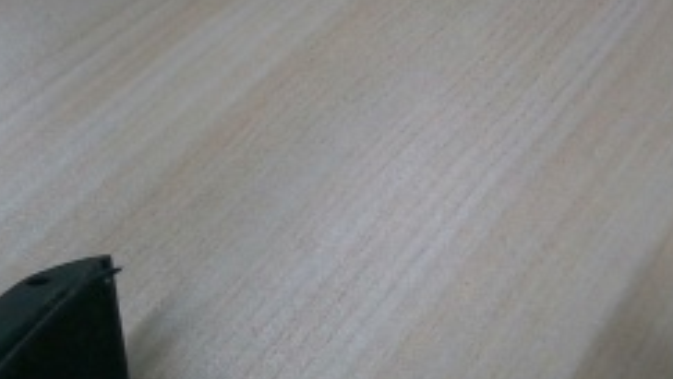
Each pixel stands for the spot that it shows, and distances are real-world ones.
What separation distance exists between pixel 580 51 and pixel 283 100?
6.5cm

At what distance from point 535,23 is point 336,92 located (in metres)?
0.05

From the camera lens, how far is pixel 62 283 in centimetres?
7.2

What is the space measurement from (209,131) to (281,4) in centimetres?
3.7

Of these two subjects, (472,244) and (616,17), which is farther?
(616,17)

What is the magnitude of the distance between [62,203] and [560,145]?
0.10 meters

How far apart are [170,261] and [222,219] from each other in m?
0.01

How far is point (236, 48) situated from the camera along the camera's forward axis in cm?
13.4

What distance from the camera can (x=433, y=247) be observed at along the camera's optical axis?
0.353 ft

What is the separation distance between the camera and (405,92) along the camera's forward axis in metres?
0.13

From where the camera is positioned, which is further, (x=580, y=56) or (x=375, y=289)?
(x=580, y=56)

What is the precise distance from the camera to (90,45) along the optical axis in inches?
5.33

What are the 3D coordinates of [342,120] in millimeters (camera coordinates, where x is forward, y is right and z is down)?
(123, 1, -14)

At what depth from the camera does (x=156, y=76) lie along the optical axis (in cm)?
13.0

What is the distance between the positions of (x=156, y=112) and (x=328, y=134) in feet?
0.12

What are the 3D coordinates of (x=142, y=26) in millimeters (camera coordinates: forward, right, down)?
(138, -43, -36)

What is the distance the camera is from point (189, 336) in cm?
10.1

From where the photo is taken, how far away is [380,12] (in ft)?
0.45

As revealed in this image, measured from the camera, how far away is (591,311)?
0.328 ft

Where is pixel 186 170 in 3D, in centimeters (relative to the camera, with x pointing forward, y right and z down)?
(11.8, -2.9, -0.4)

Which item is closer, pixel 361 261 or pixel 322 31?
pixel 361 261
